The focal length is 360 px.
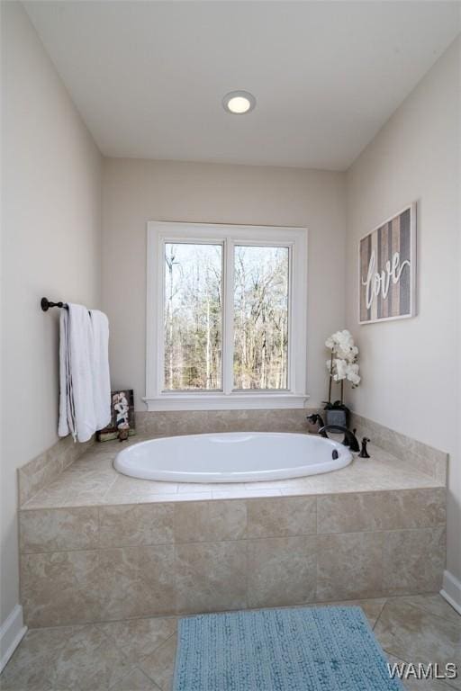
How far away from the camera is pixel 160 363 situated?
2.73 meters

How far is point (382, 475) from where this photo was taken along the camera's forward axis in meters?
1.85

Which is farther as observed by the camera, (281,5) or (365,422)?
(365,422)

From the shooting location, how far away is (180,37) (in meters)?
1.60

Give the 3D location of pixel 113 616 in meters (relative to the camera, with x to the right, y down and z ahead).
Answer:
(-0.50, 1.16, 1.54)

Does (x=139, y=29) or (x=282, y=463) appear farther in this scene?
(x=282, y=463)

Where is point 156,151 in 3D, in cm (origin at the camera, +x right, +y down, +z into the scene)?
(-52, -137, 253)

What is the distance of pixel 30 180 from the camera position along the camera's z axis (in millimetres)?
1546

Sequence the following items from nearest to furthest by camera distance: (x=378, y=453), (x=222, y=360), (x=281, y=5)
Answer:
1. (x=281, y=5)
2. (x=378, y=453)
3. (x=222, y=360)

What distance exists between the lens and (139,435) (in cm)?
265

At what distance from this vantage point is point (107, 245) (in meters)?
2.64

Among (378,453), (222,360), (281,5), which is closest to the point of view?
(281,5)

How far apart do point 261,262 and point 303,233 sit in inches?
15.4

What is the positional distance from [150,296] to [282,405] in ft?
4.26

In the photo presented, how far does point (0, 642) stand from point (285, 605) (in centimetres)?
114

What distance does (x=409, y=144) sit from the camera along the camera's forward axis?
1985 mm

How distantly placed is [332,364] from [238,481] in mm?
1400

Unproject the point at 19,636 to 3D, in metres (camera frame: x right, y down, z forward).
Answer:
(-0.85, 1.17, 1.44)

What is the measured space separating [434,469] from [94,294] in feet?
7.46

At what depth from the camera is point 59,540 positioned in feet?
4.96

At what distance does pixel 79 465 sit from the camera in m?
2.03

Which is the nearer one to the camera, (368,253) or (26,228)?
(26,228)

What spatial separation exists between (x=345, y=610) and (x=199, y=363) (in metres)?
1.76
